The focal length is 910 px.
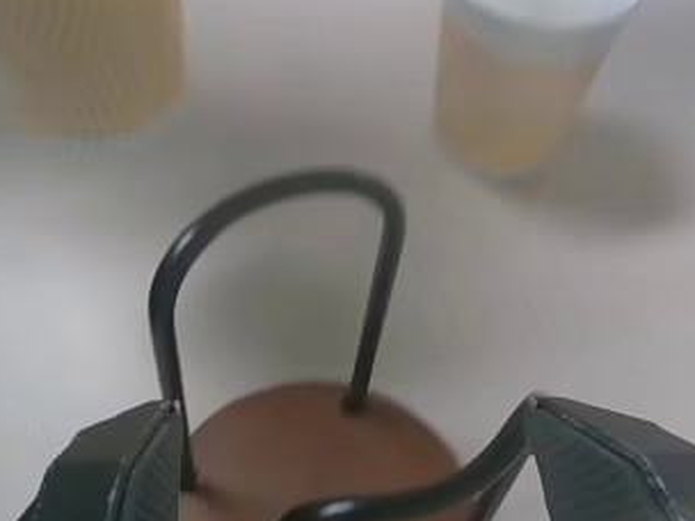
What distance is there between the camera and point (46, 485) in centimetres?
7.5

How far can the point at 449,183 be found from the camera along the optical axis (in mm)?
379

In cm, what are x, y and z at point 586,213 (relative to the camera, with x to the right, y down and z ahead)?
(9.6, -1.8, 37.8)

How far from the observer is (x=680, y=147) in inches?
15.92

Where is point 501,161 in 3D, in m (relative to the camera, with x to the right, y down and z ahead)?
(0.063, -0.040, 0.380)

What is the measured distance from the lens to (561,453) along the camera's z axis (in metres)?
0.10

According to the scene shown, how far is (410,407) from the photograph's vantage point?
1.020 feet

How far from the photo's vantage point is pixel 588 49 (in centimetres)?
33.2

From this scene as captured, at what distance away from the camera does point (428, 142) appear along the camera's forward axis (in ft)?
1.28

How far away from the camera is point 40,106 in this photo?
0.852 ft

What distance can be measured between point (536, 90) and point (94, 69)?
16.8cm

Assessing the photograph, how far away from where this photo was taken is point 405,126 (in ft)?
1.30

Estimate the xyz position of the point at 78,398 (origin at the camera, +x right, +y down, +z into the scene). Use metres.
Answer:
(-0.094, 0.049, 0.306)

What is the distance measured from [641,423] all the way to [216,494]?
21.5 centimetres
